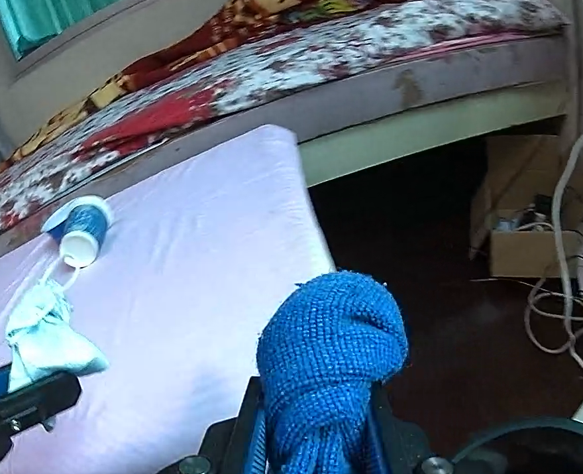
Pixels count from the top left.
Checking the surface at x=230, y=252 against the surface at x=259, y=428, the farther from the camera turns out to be the surface at x=230, y=252.
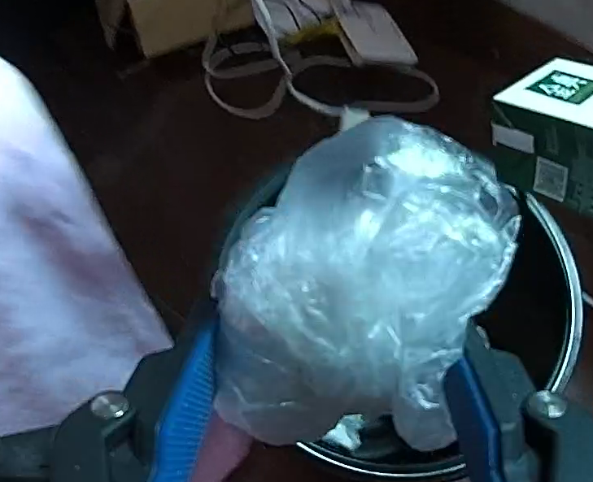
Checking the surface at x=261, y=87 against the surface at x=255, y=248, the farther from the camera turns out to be the surface at x=261, y=87.
